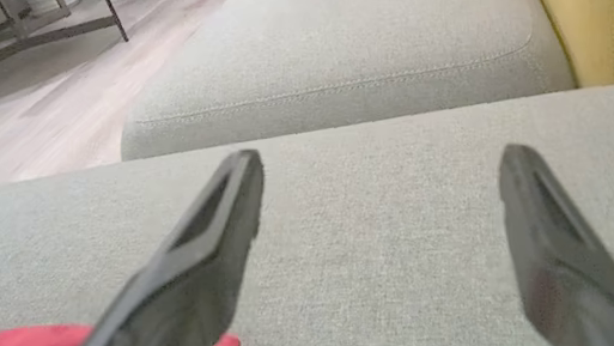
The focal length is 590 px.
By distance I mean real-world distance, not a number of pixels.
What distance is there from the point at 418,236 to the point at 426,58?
365mm

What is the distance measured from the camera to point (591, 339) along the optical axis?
71 millimetres

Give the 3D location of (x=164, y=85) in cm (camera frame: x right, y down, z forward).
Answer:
(-18.5, -11.6, 78.8)

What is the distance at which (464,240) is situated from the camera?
0.315m

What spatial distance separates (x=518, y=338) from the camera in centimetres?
25.7

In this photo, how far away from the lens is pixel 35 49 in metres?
2.856

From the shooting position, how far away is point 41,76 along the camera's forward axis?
95.56 inches

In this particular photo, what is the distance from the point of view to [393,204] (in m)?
0.364

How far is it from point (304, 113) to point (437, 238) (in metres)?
0.380

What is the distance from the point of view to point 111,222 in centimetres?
45.8

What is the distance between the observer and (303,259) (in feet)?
1.134

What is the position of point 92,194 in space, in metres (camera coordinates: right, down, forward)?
(-0.178, 0.017, 0.518)

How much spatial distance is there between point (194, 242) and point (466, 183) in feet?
0.963

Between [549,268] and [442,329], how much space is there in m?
0.203

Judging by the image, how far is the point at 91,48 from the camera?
102.14 inches

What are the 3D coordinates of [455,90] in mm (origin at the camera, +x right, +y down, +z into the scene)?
(163, -91, 631)

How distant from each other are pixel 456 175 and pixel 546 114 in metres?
0.098

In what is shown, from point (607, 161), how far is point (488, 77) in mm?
303
